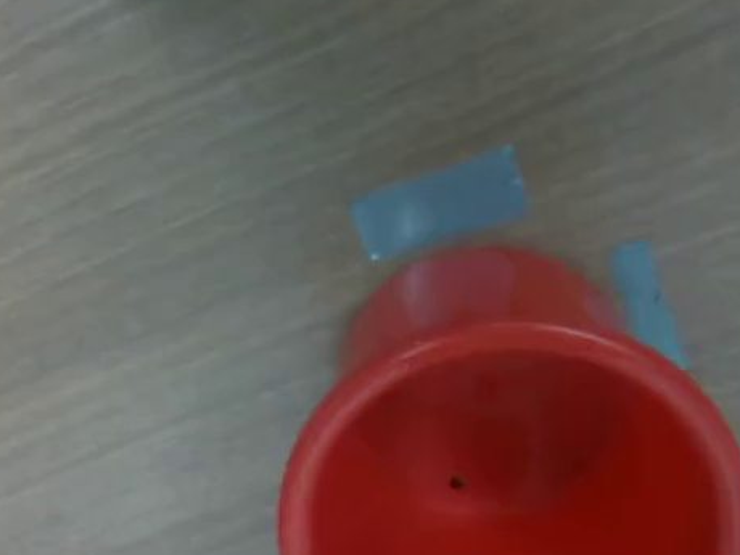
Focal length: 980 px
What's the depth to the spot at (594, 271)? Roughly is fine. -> About 26 cm from the camera.
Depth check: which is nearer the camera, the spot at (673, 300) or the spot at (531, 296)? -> It looks like the spot at (531, 296) is nearer.
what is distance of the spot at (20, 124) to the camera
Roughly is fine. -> It's roughly 25 cm from the lens.
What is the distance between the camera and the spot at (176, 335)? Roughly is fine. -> 27 cm.
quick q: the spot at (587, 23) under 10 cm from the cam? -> nope
